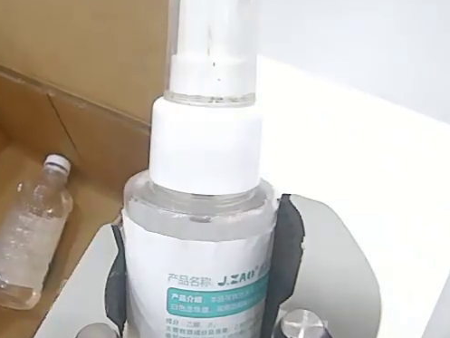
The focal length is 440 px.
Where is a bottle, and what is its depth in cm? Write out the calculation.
Pixel: (201, 213)
Opposite edges: (123, 223), (273, 223)
Size in pixels = 273 - 123 = 150 px
Physical size: about 3.4 cm
Distance = focal length * physical size / size in pixels = 440 * 3.4 / 150 = 10.0 cm
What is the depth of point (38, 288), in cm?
46.2
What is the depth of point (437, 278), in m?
0.450
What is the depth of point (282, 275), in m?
0.100
